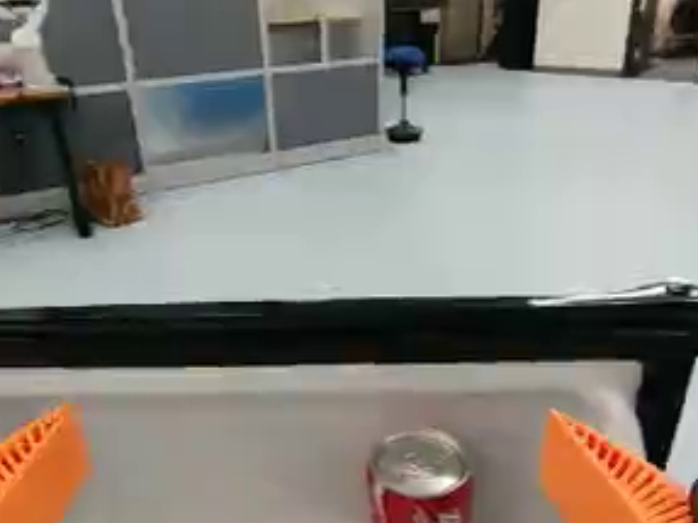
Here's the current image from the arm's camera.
From the image, the width of the silver lid located at (419, 463) is estimated at 3.5 cm.
The estimated length of the silver lid located at (419, 463) is 5.0 cm.
